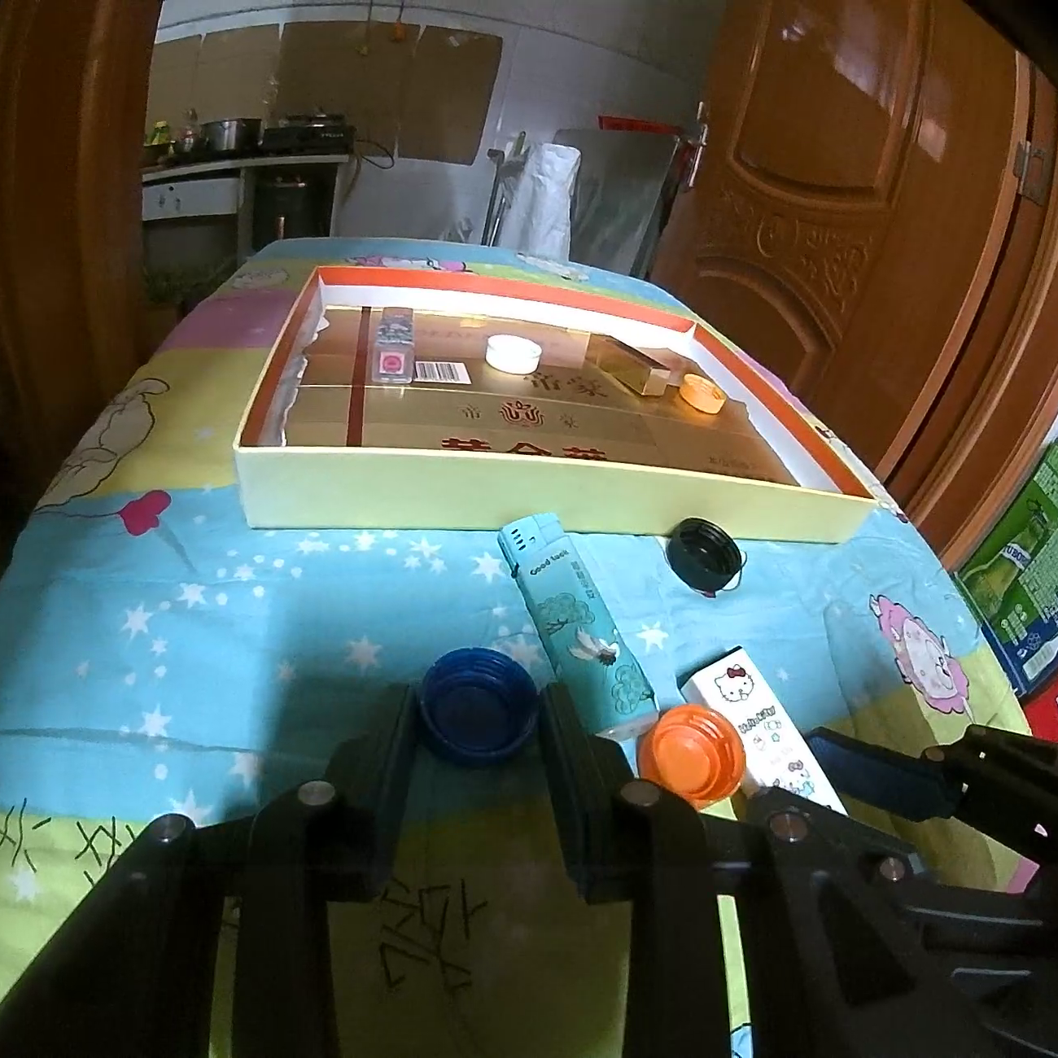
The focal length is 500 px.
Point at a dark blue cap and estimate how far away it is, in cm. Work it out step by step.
Location: (478, 713)
Endpoints: (478, 648), (478, 767)
Apparent span = 767 - 648 = 119 px
Real span ≈ 3.0 cm
Distance = focal length * real span / apparent span = 500 * 3.0 / 119 = 12.6 cm
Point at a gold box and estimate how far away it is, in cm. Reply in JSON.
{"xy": [637, 371], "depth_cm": 26.4}
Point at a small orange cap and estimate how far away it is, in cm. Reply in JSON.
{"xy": [700, 397], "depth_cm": 27.6}
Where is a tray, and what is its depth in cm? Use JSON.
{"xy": [527, 497], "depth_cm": 16.8}
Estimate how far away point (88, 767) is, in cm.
9.1
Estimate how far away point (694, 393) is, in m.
0.277
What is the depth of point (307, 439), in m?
0.191
